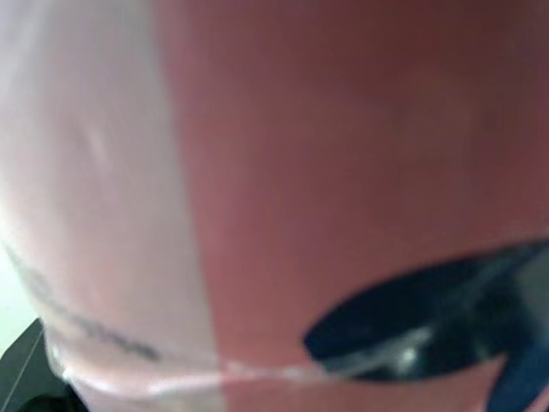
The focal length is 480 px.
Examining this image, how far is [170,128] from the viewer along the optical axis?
0.072 metres

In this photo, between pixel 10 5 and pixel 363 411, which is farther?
pixel 10 5

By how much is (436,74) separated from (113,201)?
0.185 ft

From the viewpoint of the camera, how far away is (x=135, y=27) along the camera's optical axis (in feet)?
0.243

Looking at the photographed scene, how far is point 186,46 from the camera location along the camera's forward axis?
71 millimetres

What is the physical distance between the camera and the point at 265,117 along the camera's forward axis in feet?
0.227

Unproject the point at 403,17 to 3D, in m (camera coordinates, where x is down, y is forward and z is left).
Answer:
(-0.029, 0.072, -0.020)

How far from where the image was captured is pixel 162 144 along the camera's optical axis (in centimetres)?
7.2

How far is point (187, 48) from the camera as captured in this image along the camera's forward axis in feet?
0.232

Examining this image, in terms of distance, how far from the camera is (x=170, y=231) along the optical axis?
0.071m

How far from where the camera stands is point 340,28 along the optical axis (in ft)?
0.229

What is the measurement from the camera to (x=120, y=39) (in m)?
0.075

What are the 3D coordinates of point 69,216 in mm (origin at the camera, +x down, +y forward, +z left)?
(2, 80, 36)

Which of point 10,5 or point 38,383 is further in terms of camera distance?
point 10,5

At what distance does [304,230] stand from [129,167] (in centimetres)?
3.0

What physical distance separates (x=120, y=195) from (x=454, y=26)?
0.061 metres

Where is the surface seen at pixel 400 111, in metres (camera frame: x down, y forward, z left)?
(-0.015, 0.074, -0.019)

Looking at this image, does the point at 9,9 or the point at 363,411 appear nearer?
the point at 363,411

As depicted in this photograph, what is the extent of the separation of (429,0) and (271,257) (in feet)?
0.154

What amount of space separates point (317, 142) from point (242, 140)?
1.1cm
